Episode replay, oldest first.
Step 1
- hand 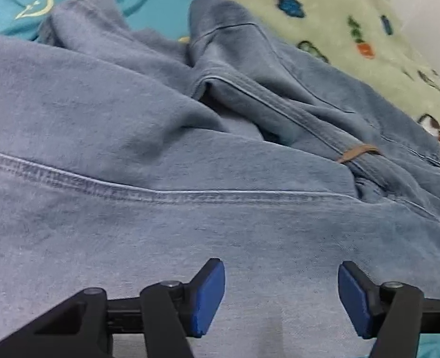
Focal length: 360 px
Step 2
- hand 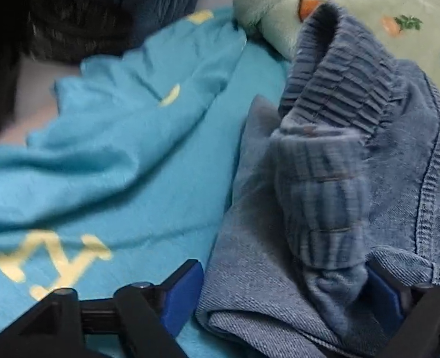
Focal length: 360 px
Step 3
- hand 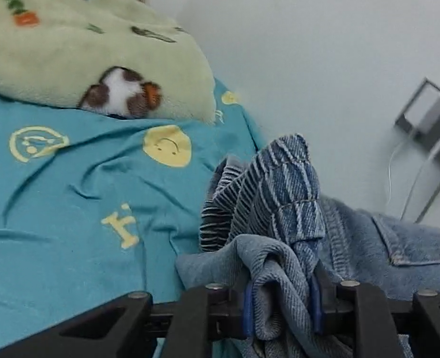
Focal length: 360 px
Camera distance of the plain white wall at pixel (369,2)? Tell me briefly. Roughly 49.4 centimetres from the viewpoint.
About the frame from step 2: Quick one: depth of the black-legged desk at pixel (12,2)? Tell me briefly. Looks like 43.4 centimetres.
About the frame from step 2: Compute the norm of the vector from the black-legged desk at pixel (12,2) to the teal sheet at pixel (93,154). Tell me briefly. roughly 46.3 centimetres
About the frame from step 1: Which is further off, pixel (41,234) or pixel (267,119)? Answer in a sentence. Pixel (267,119) sits farther back.
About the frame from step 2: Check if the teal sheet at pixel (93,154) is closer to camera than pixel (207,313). No.
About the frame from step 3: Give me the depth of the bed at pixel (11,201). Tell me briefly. Close to 26.4 centimetres.
